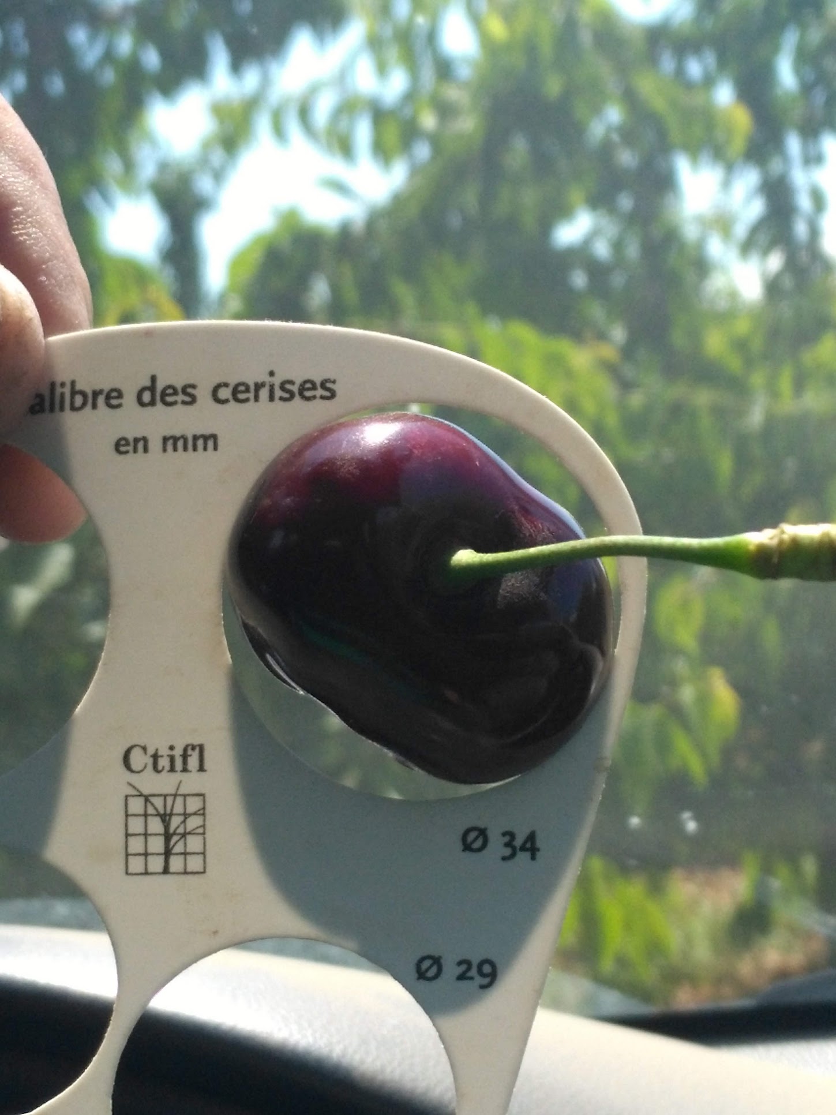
- I'm about to grab the circular cut-out hole at (321, 721). How wide is it (millimetres)? Return JSON.
- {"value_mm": 34}
- For this image, determine the depth of the circular cut-out hole at (321, 721). Report lengths in millimetres. Return JSON.
- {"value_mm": 170}
